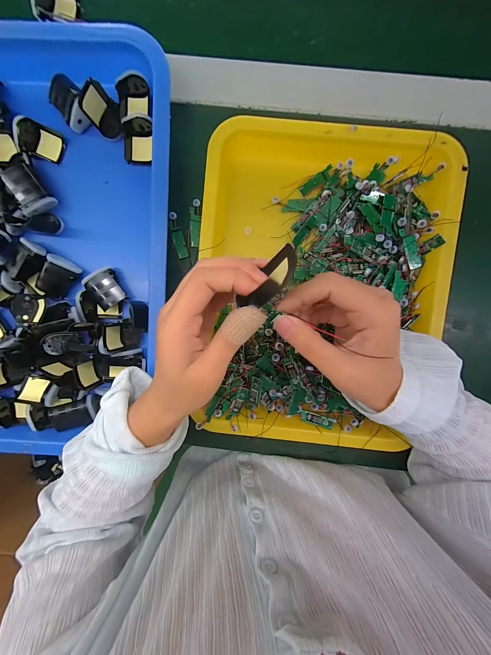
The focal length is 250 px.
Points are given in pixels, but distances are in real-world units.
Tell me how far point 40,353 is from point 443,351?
15.28 inches

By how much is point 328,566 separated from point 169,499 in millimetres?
181

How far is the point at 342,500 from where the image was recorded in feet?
0.74

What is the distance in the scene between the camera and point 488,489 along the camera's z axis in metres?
0.20

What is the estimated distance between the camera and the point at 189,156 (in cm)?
28.5

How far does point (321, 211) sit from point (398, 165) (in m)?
0.09

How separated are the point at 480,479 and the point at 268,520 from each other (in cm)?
19.0

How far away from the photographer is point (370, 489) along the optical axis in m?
0.25

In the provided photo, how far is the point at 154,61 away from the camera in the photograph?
0.24m

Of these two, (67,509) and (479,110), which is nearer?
(67,509)

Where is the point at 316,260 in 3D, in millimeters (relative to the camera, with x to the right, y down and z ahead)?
(74, -69, 257)

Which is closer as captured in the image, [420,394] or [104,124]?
[420,394]

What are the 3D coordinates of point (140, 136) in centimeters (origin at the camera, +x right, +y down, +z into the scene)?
(-11.7, -21.4, 27.7)

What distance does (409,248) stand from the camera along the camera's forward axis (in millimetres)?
257

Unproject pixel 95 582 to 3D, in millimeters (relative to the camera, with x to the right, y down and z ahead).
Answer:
(-119, 202, 196)

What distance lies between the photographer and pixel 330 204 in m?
0.27

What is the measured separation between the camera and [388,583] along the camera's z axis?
17.3 centimetres

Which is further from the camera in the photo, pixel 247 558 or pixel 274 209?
pixel 274 209

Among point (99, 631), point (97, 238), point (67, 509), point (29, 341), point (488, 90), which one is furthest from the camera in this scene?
point (488, 90)

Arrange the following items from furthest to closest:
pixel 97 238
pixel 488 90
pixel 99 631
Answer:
pixel 488 90, pixel 97 238, pixel 99 631

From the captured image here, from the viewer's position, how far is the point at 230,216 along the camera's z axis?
0.28 metres

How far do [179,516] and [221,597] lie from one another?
0.274ft

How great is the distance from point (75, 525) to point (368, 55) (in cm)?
209.0
